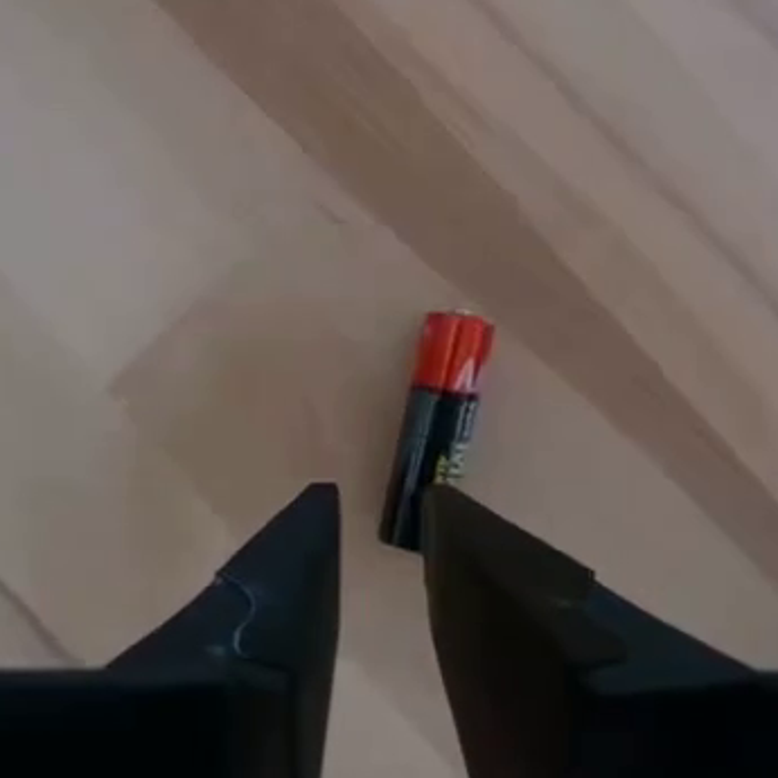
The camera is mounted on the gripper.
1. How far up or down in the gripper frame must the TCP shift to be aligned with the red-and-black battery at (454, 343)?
0.012 m up
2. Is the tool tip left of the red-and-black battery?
yes
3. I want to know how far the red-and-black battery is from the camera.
around 0.146 m
